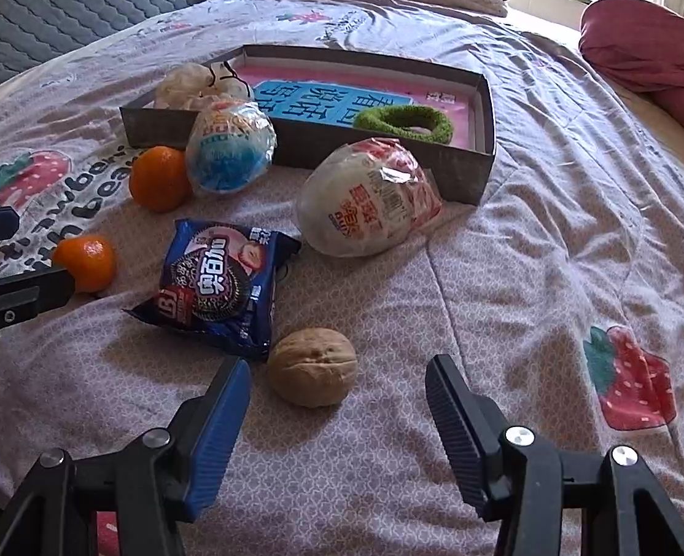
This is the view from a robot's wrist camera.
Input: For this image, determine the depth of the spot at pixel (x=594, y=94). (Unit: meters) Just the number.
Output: 0.442
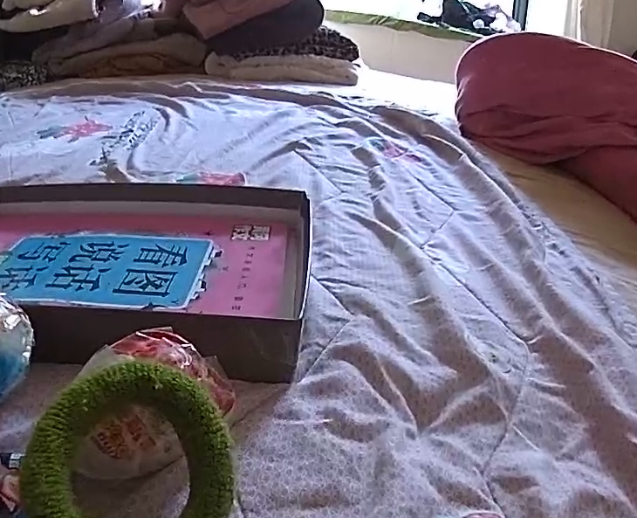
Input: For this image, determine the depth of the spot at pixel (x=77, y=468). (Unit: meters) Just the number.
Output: 0.184
